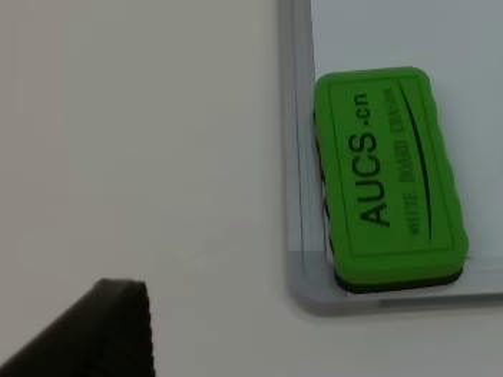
Let's figure out how wide the green eraser at pixel <387, 177> is. Give it in centimeters. Just the number.
=> 6
Estimate how far from the lens the green eraser at pixel <387, 177> is. Give it in centimeters. Just the number.
=> 39
